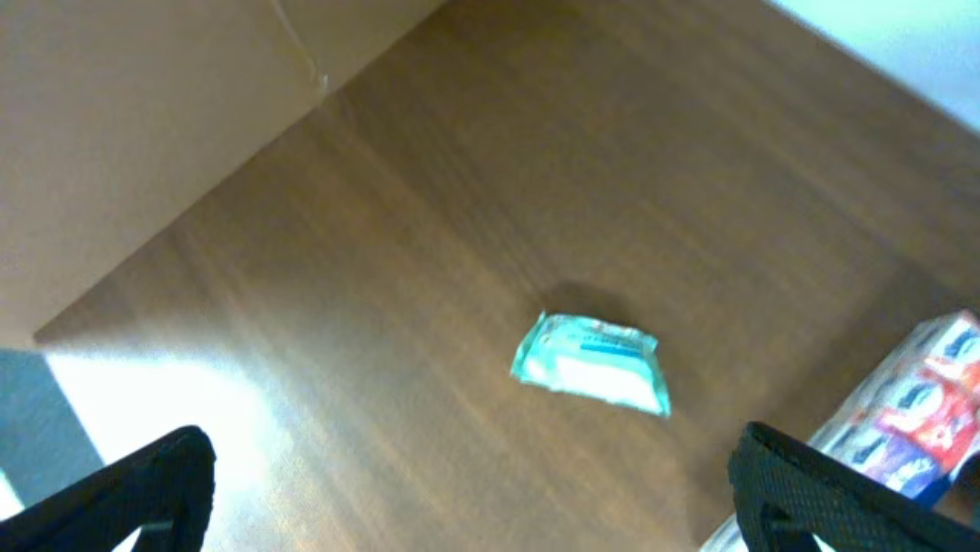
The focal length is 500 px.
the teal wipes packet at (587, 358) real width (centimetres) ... 6
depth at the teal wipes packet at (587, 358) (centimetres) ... 39
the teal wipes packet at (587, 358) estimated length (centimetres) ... 11
